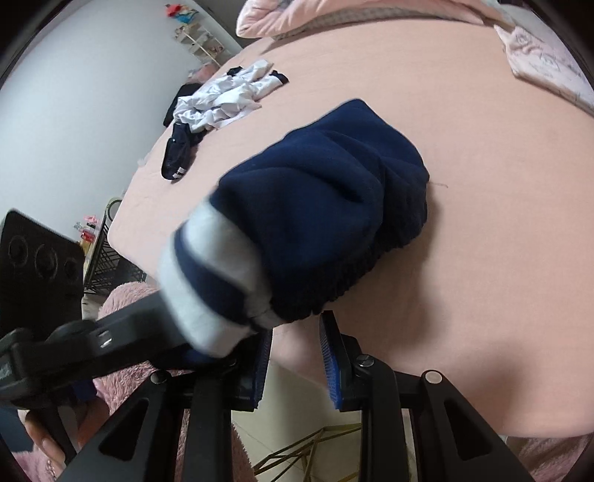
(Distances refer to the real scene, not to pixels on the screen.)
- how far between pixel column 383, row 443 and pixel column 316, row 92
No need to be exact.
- 0.39 m
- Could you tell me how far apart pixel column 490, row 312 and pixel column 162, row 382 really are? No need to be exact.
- 0.17 m
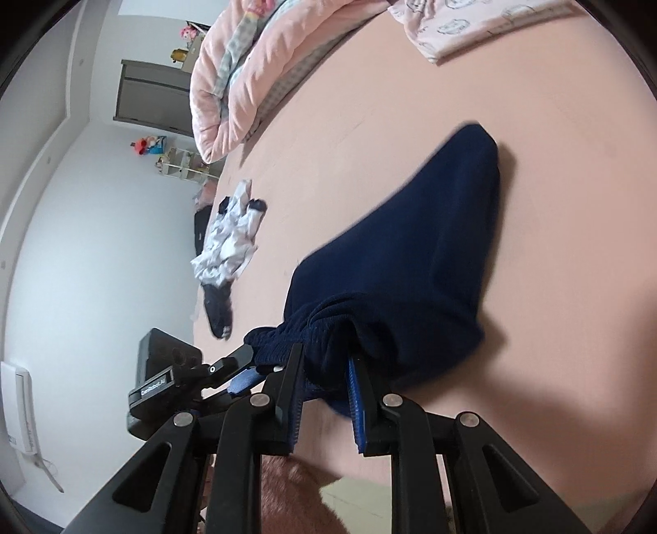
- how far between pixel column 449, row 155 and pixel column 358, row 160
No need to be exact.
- 0.15 m
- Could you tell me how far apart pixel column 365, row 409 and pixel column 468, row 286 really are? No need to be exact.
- 0.10 m
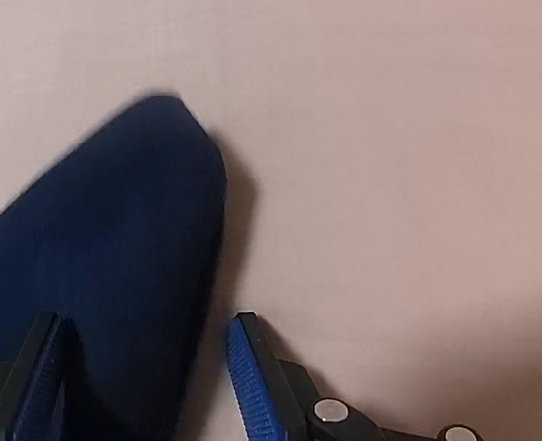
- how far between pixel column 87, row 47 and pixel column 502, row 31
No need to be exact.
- 0.16 m
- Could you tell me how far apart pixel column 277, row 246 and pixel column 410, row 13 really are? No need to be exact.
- 0.09 m
